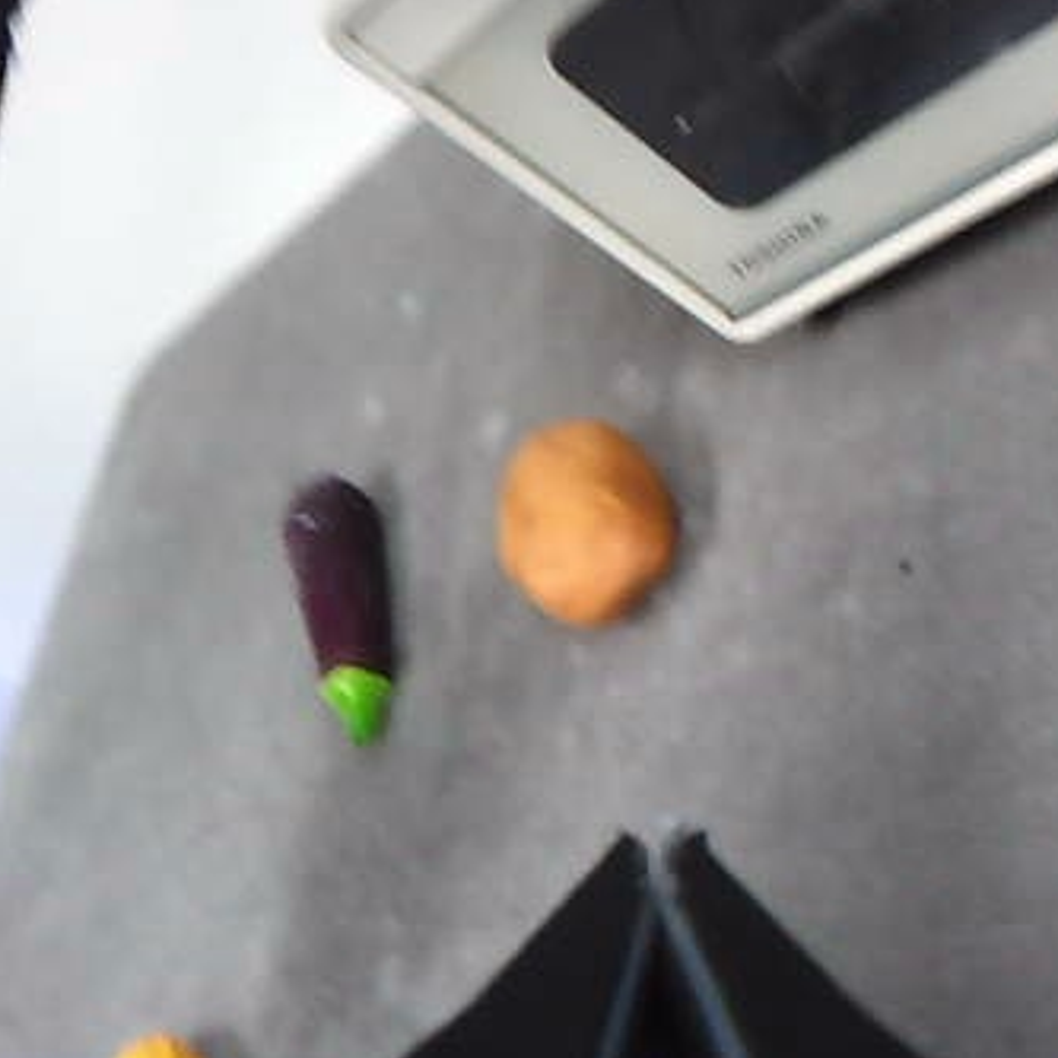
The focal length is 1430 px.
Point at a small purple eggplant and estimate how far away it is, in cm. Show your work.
Location: (344, 598)
Opposite edges: (304, 614), (392, 605)
Span in the image = sqrt((392 - 304)^2 + (614 - 605)^2) = 88 px
Physical span: about 3.9 cm
Distance from the camera = focal length * physical span / span in the image = 1430 * 3.9 / 88 = 63.4 cm
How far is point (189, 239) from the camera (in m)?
1.046
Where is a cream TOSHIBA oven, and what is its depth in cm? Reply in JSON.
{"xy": [964, 23], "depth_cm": 38.7}
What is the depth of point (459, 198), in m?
0.810
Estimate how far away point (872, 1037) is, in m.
0.093
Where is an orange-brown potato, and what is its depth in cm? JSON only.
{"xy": [589, 519], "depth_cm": 49.1}
